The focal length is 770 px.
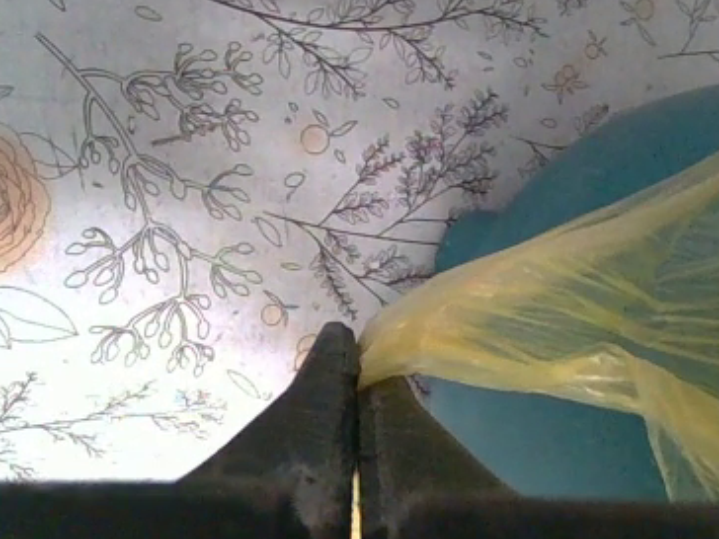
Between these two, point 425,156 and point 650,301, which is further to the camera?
point 425,156

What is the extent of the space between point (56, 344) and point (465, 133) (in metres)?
0.14

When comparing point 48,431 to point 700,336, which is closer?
point 700,336

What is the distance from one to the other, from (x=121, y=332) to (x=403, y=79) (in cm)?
11.6

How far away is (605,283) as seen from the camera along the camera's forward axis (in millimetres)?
150

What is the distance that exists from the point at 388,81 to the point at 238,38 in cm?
4.9

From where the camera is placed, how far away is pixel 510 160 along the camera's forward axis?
266 millimetres

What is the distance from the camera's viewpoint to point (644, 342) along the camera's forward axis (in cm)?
14.6

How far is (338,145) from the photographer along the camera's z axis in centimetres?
23.9

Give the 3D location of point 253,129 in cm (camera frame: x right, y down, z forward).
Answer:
(-3.1, -4.1, 22.7)

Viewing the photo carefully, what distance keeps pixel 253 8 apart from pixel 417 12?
5.4 cm

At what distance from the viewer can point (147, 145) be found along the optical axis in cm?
21.5

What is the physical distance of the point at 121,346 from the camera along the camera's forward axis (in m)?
0.22

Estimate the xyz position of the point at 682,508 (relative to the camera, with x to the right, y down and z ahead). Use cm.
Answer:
(1.5, 1.1, 3.5)

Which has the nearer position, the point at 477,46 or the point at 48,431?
the point at 48,431

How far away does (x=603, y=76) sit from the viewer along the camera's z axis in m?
0.28

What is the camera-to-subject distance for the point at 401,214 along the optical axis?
0.826ft
